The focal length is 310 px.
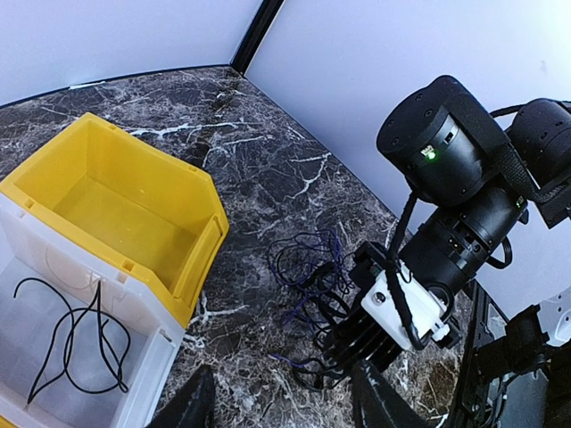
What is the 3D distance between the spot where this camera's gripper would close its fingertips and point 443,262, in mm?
148

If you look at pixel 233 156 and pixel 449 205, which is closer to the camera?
pixel 449 205

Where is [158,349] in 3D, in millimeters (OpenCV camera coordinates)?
(-85, 95, 192)

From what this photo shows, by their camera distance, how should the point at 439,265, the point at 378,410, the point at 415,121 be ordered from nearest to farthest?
the point at 378,410 → the point at 415,121 → the point at 439,265

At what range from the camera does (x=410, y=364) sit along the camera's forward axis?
341 mm

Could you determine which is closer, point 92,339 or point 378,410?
point 378,410

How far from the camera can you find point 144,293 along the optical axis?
7.09 inches

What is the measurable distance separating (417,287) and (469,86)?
17.73 inches

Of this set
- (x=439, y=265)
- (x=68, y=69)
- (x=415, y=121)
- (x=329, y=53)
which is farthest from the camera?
(x=329, y=53)

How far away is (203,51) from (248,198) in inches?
15.12

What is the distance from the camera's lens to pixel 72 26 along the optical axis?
30.5 cm

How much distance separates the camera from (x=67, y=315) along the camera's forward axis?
202 mm

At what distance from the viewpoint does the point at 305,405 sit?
254mm

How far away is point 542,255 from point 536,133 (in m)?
0.491

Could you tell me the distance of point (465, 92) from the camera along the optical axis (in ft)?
0.459

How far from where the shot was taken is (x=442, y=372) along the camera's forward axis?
0.356 meters

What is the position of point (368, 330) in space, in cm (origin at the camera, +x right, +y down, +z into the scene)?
(6.6, 8.4, 20.6)

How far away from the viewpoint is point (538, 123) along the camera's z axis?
0.150m

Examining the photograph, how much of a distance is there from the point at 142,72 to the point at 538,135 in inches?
22.85

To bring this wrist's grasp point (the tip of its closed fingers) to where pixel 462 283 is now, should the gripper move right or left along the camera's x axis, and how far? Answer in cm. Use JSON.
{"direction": "right", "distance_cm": 12.9}

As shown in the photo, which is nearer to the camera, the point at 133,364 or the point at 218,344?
the point at 133,364

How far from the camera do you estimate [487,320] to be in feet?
1.599

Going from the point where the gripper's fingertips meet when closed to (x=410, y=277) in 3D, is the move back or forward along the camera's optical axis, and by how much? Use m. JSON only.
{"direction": "forward", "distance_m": 0.083}

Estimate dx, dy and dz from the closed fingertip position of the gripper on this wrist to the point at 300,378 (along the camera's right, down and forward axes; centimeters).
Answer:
(1.9, 10.5, 17.6)

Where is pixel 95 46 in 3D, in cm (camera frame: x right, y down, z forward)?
(-28.1, -26.0, 36.5)

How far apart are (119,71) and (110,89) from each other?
0.081m

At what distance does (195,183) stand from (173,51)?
0.392 metres
